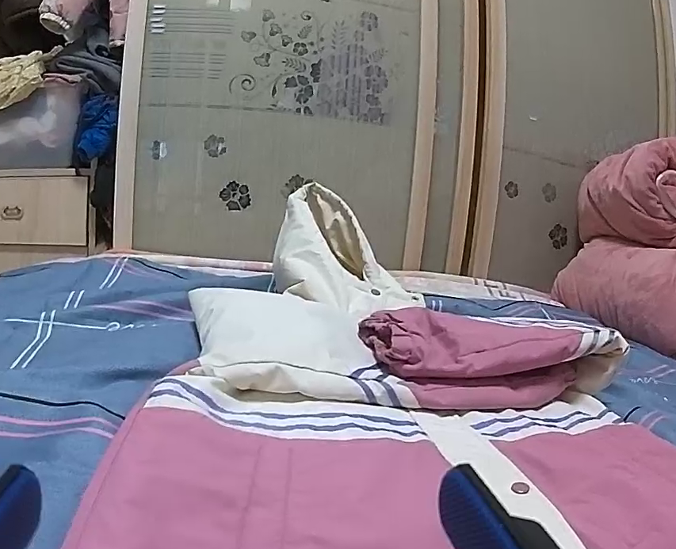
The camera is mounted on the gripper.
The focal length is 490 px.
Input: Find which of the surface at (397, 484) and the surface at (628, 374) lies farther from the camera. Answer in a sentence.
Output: In terms of distance to the camera, between the surface at (397, 484) and the surface at (628, 374) the larger belongs to the surface at (628, 374).
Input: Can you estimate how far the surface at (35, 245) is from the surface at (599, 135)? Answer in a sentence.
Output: From the surface at (599, 135) to the surface at (35, 245) it is 70.2 inches.
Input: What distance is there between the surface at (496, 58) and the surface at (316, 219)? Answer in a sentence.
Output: A straight line from the surface at (496, 58) to the surface at (316, 219) would be 34.7 inches long.
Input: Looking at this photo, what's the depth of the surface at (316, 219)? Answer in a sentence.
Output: In camera coordinates, the surface at (316, 219) has a depth of 33.2 inches.
